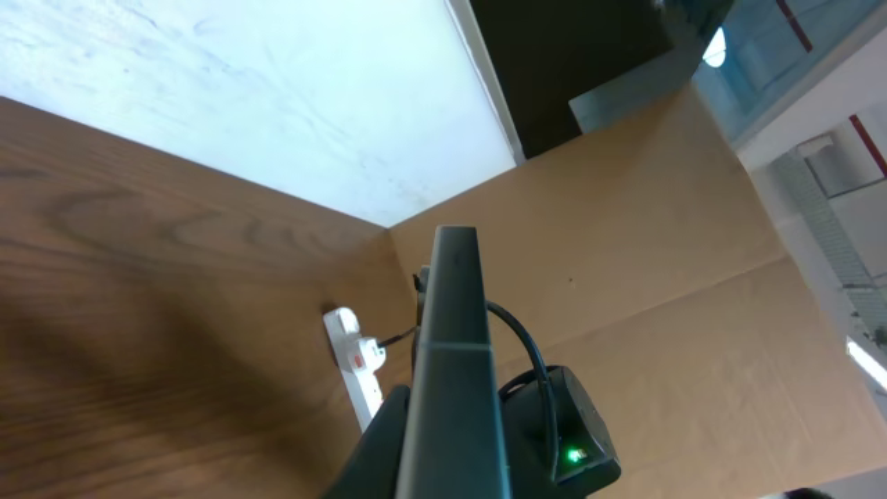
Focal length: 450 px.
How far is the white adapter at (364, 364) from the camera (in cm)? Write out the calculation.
Physical size ≈ 6.6 cm
Endpoints: (341, 373), (384, 357)
Size in the image = √((384 − 341)² + (373 − 357)²) = 46 px
Distance = focal length × physical size ÷ size in the image = 450 × 6.6 ÷ 46 = 64.6 cm
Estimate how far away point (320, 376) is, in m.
0.616
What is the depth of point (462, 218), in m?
1.071
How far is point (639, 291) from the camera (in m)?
0.935
